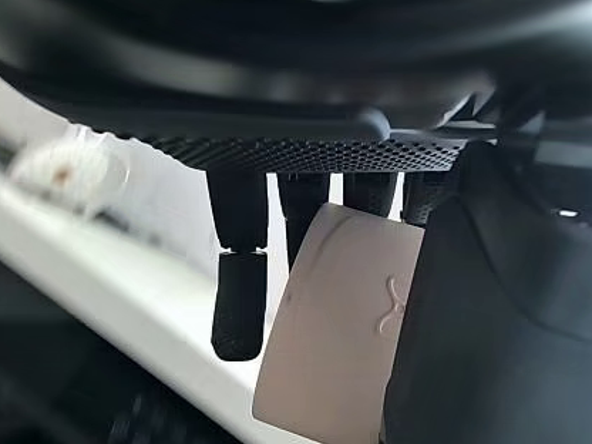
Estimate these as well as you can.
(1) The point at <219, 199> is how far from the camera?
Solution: 141 mm.
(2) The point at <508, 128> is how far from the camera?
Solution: 57 mm.
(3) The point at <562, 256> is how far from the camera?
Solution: 52 mm.
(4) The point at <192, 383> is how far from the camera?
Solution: 399 mm.
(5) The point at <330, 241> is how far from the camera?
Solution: 129 mm.
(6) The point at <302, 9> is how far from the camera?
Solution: 47 mm.
